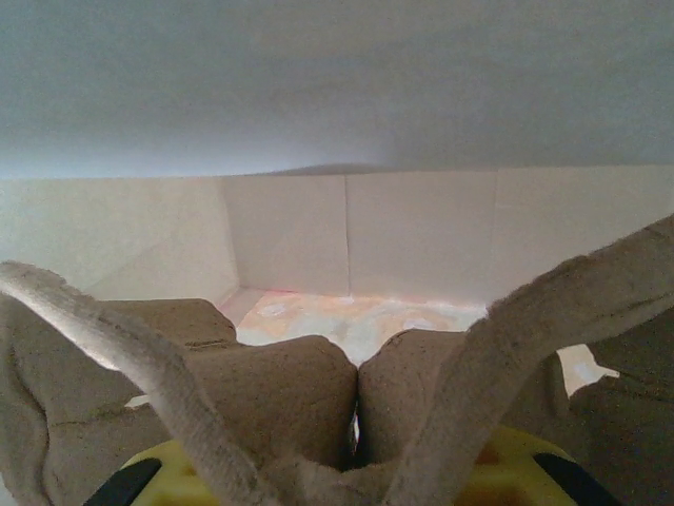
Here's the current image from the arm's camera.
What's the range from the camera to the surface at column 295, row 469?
Roughly 0.060 meters from the viewpoint.
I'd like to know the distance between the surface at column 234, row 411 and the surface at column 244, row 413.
Best guess: 0.002 meters.
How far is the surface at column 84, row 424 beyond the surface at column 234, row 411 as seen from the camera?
My estimate is 0.036 meters.
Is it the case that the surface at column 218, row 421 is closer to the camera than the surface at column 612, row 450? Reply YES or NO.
YES
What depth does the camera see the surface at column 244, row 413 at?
The camera is 0.067 meters from the surface at column 244, row 413.
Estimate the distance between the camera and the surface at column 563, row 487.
Somewhere near 0.054 meters.
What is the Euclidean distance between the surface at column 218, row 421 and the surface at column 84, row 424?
~0.063 meters
